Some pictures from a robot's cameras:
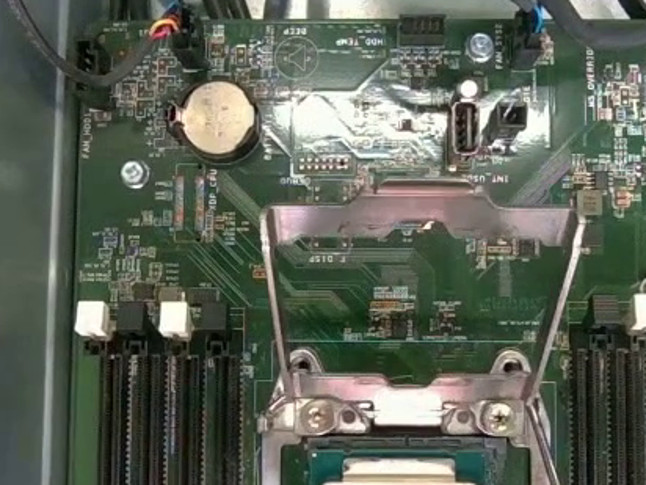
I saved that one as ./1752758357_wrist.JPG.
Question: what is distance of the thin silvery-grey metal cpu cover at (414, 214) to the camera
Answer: 6.5 inches

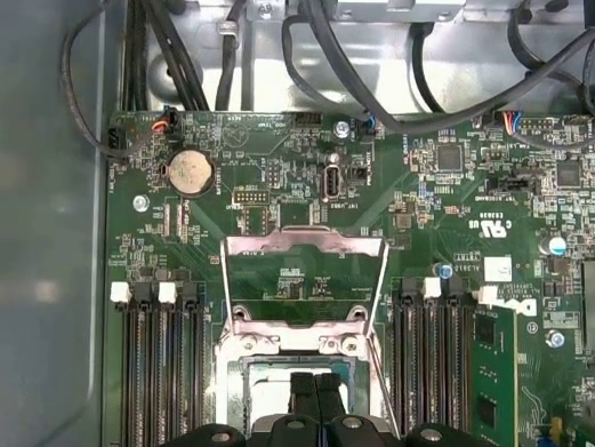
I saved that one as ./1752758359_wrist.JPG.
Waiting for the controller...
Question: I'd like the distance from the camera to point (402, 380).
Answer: 8.2 inches

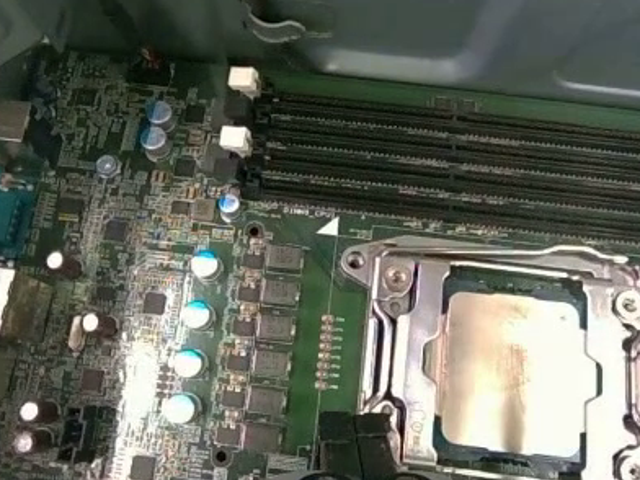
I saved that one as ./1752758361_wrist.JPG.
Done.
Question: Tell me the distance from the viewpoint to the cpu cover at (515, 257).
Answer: 7.8 inches

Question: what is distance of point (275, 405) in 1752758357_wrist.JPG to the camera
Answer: 6.3 inches

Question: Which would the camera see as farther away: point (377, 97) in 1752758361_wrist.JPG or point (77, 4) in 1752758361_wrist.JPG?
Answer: point (377, 97) in 1752758361_wrist.JPG

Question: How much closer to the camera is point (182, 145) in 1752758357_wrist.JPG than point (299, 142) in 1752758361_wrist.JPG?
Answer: 1.3 inches

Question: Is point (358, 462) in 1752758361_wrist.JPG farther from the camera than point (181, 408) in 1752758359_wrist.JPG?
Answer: no

